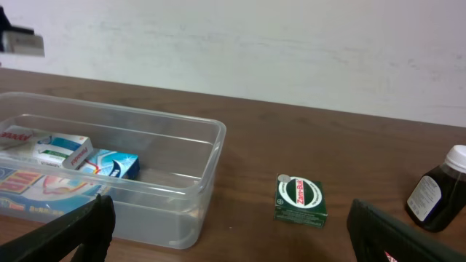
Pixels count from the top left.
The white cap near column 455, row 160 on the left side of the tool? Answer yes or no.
no

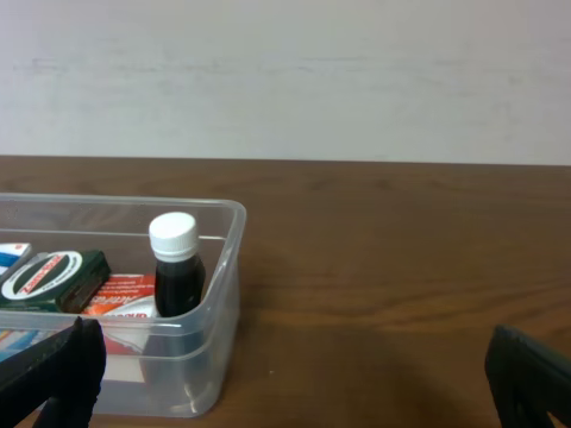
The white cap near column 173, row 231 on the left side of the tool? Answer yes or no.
yes

